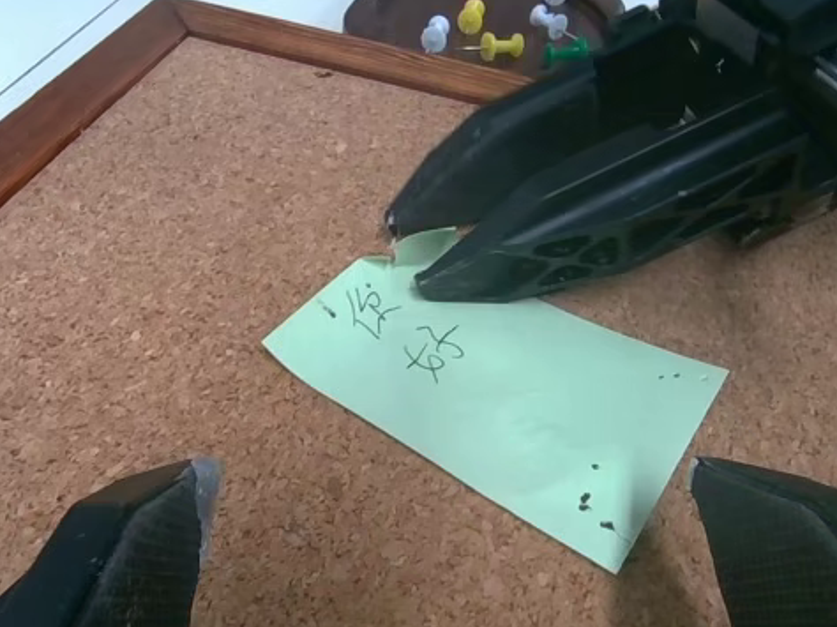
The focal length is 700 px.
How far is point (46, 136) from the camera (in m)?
0.167
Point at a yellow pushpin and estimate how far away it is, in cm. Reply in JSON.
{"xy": [468, 25], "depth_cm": 22.3}
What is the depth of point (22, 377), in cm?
12.5
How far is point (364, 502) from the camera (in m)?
0.115
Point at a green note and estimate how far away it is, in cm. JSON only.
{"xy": [555, 414], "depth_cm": 12.9}
